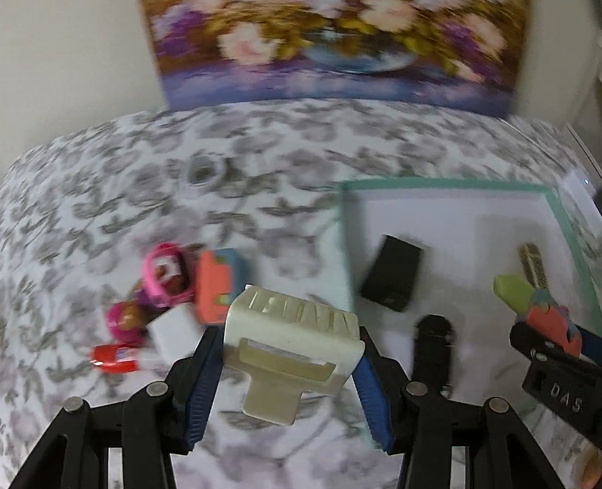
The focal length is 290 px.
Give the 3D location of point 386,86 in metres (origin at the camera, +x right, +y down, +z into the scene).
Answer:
(0.133, -0.242, 0.387)

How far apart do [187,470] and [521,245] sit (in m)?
0.39

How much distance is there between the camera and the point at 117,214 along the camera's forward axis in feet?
1.01

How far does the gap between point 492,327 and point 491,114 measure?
1.253ft

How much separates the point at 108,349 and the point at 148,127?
1.176ft

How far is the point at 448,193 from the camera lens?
288mm

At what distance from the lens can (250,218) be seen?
11.51 inches

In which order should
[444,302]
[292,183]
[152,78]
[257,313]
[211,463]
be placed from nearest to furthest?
[257,313], [211,463], [444,302], [292,183], [152,78]

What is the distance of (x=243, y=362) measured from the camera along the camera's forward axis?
0.10 meters

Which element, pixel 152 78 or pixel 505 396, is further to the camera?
pixel 152 78

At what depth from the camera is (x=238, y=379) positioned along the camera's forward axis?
211 mm

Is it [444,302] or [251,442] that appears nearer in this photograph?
[251,442]

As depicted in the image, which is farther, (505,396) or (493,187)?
(493,187)

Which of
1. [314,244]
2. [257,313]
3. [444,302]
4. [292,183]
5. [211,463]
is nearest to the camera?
[257,313]

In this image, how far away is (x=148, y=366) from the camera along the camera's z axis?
0.20 metres

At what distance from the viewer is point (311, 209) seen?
295 millimetres

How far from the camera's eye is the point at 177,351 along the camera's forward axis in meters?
0.20

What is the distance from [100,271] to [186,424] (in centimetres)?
27.7

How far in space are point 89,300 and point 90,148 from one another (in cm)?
30.6

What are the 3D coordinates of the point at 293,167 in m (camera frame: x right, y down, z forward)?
(-0.007, -0.085, 0.317)

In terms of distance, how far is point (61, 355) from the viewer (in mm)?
214

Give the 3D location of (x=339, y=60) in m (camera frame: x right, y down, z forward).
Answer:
(0.060, -0.267, 0.362)

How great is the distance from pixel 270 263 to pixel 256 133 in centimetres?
19.5
